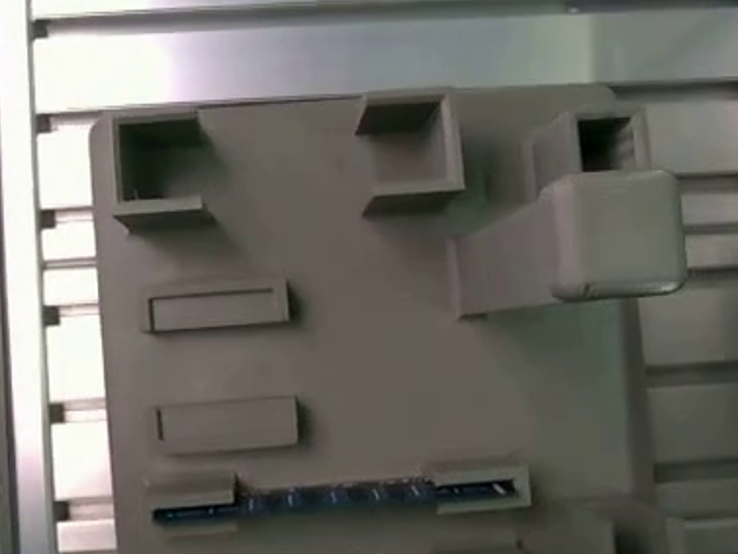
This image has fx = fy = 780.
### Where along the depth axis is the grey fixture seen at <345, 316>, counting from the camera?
31.2cm

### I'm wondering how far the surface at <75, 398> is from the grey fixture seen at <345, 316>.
11.5cm

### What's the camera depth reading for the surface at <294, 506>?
28.9cm

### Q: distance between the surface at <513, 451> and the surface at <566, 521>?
3.3cm

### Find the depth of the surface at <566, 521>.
31.1cm

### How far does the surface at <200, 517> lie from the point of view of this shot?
27.7cm

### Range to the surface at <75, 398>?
30.3cm

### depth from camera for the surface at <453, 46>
33.3cm

